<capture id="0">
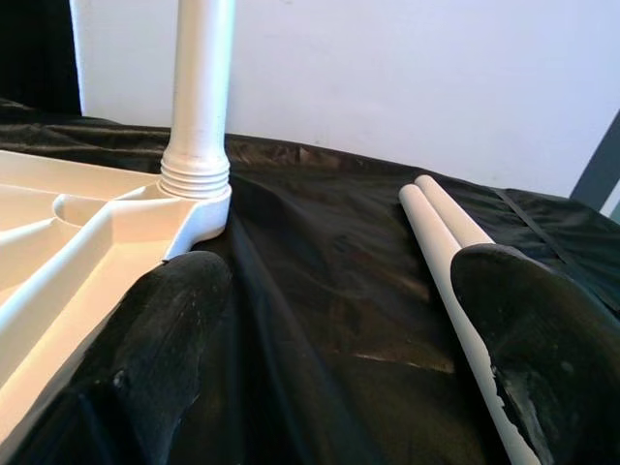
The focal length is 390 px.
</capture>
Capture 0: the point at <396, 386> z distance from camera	0.18 m
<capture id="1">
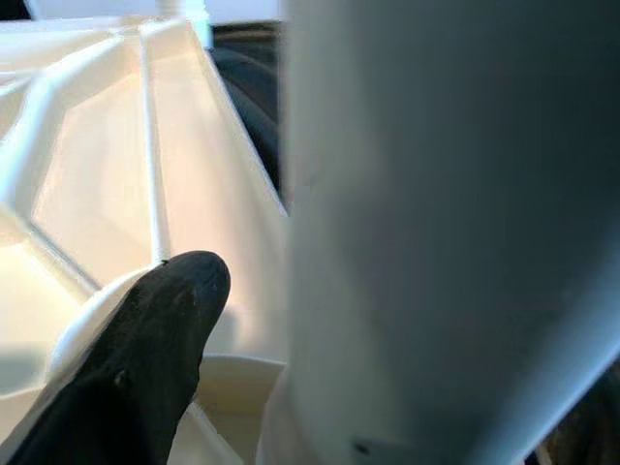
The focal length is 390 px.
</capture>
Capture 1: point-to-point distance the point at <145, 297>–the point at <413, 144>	0.05 m
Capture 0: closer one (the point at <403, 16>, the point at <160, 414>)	The point at <160, 414>
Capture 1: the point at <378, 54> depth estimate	0.07 m
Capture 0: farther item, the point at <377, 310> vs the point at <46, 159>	The point at <46, 159>
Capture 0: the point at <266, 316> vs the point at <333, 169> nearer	The point at <266, 316>
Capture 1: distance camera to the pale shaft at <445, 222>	0.06 m
